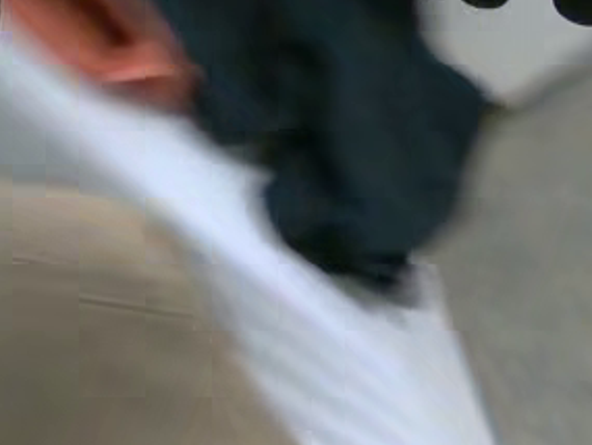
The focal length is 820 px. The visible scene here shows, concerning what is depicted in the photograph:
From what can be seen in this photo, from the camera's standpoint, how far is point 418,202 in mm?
596

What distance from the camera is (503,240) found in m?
0.855

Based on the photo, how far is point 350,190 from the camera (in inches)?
21.29

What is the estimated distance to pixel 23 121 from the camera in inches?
14.84

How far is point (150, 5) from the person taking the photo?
0.465m

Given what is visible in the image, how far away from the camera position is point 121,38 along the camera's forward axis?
1.471 ft

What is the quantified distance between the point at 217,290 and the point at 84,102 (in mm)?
116

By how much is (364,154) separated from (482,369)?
33.2cm

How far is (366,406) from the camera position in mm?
507

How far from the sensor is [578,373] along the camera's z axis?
0.724 metres

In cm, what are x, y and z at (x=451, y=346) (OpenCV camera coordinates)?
(15.4, 12.3, 79.7)

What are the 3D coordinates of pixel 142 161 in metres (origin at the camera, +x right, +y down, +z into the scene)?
(-0.080, -0.032, 0.441)

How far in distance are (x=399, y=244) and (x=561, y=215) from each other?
0.327m

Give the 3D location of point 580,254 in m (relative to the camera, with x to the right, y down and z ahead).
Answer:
(0.279, 0.032, 0.789)

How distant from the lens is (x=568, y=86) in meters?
0.913
